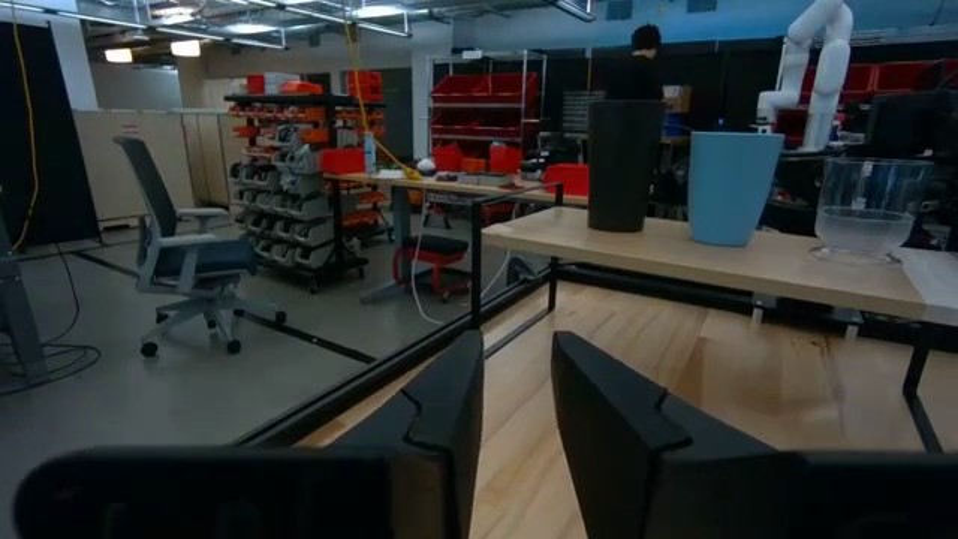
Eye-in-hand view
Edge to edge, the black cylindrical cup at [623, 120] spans 6.5 cm.
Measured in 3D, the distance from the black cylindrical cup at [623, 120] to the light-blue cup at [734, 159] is 10.5 cm.
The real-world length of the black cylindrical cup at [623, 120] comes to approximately 12.7 cm.
